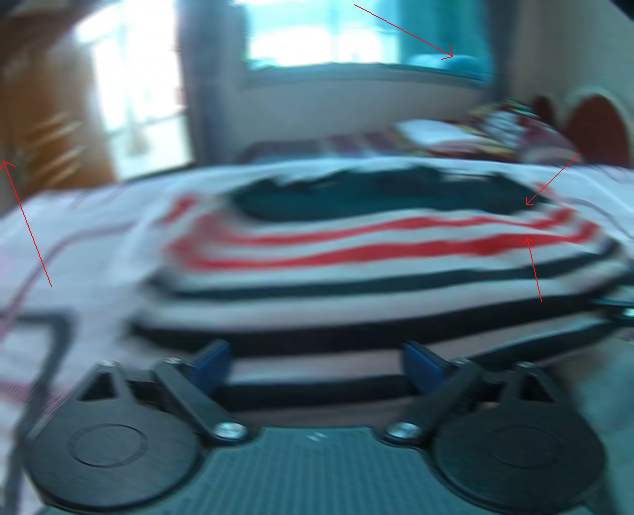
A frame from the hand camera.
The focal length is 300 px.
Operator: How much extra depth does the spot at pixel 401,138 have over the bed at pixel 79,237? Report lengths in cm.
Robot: 116.5 centimetres
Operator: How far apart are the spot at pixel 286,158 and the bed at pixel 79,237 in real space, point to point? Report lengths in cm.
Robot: 117.1 centimetres
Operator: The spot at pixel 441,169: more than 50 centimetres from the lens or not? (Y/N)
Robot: N
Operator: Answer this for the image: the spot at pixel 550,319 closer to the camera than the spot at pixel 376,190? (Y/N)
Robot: Y
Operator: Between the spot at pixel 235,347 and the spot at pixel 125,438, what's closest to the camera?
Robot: the spot at pixel 125,438
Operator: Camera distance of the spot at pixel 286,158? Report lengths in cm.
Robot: 131.2 centimetres
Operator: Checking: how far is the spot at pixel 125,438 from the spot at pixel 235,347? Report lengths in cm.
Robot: 9.1 centimetres
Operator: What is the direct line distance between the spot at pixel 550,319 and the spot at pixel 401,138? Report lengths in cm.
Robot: 151.3 centimetres
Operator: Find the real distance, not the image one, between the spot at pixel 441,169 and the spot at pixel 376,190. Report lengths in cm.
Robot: 12.3 centimetres
